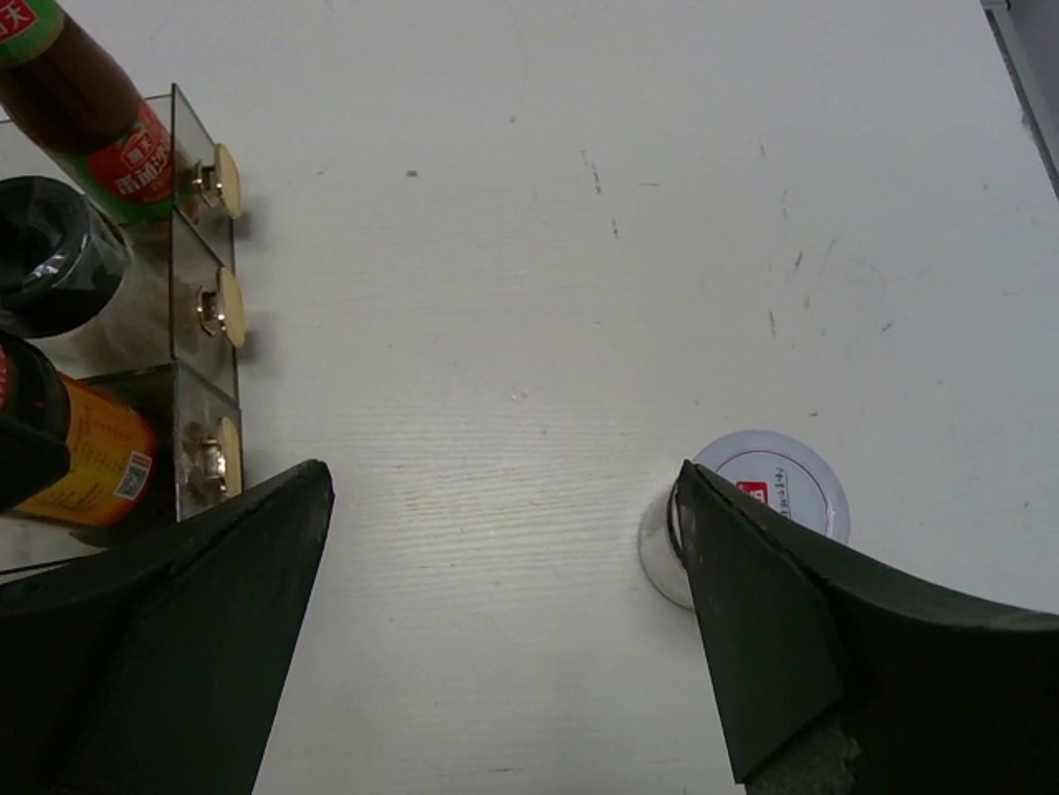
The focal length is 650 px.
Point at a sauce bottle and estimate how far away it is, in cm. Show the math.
Pixel: (68, 95)
Opposite edges: (43, 148), (121, 70)
Size in pixels = sqrt((121 - 43)^2 + (148 - 70)^2) = 110 px
Actual size: about 4.9 cm
Depth = focal length * actual size / size in pixels = 650 * 4.9 / 110 = 29.0 cm
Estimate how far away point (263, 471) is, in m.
0.331
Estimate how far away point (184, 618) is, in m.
0.088
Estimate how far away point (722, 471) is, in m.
0.232
